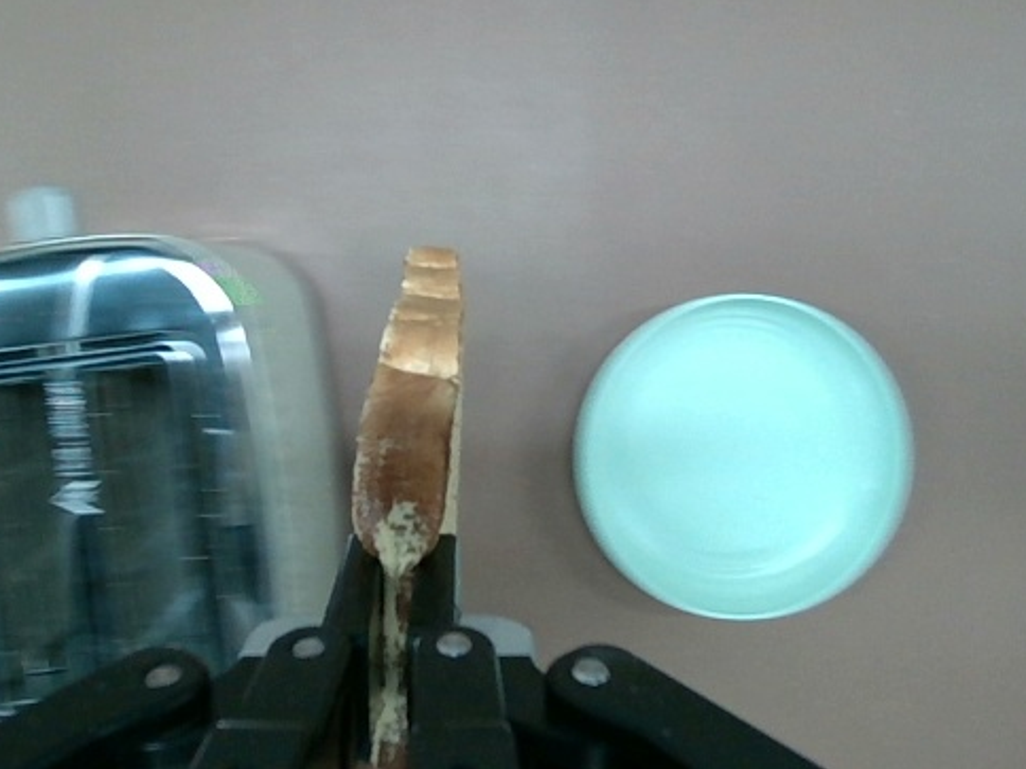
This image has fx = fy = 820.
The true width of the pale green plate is 207 mm.
